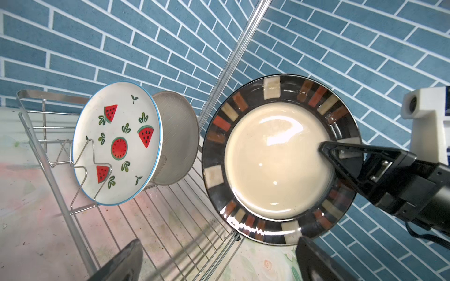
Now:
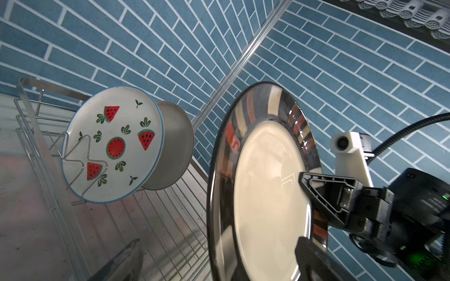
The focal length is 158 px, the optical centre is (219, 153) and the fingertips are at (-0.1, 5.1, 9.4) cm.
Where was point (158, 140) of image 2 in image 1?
[157, 135]
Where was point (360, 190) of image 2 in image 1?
[408, 164]
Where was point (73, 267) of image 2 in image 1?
[87, 269]
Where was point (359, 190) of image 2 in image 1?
[406, 163]
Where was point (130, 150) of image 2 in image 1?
[133, 149]
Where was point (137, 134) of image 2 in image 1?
[137, 131]
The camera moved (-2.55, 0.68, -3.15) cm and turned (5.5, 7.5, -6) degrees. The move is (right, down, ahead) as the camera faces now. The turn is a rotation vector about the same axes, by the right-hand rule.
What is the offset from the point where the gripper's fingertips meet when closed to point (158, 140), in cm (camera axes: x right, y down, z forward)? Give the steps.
Same point in image 1: (157, 135)
Lens distortion: small
With the camera's turn undone = (157, 135) rotated by (-5.5, -7.5, 6) degrees = (134, 142)
Parallax in x = 134 − 158 = -24 px
Pixels from centre = 134 − 219 = -85 px
Depth = (focal length × move right − pixels from centre × move ahead) / parallax = (158 × (-2.55) − (-85) × (-3.15)) / (-24) = (-402.9 − 267.75) / (-24) = -670.65 / (-24) = 27.9 cm
Right of the camera = (x − centre x) × depth / focal length = (158 − 219) × 27.9 / 158 = -10.8 cm
Down from the camera = (y − centre y) × depth / focal length = (140 − 153) × 27.9 / 158 = -2.3 cm
Offset = (right, down, depth) − fingertips = (-10.8, -2.3, 27.9) − (-0.1, 5.1, 9.4) = (-10.7, -7.4, 18.5) cm
Between the fingers? no
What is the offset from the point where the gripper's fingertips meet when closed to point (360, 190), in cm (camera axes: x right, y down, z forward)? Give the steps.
Same point in image 1: (408, 164)
Lens distortion: small, but non-square pixels can throw off triangulation
Depth ≈ 19.3 cm
Right of the camera ≈ 17.4 cm
Down from the camera ≈ 4.2 cm
Offset = (right, down, depth) − fingertips = (17.4, 4.2, 19.3) − (-0.1, 5.1, 9.4) = (17.5, -0.9, 9.9) cm
Between the fingers? no
